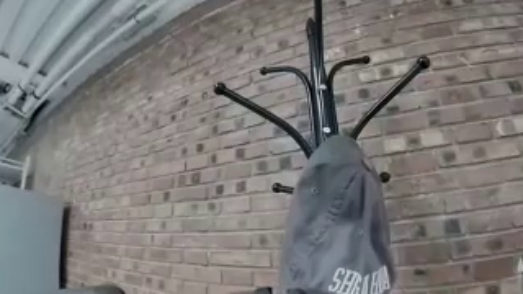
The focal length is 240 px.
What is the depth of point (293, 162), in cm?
75.8
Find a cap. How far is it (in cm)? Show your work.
Location: (337, 229)
Edges: (289, 209), (388, 222)
Apparent size = √((388 − 289)² + (222 − 209)²) = 100 px
Actual size ≈ 10.4 cm
Depth = focal length × actual size / apparent size = 240 × 10.4 / 100 = 25.0 cm
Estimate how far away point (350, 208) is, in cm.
23.3
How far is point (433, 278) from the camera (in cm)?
51.1
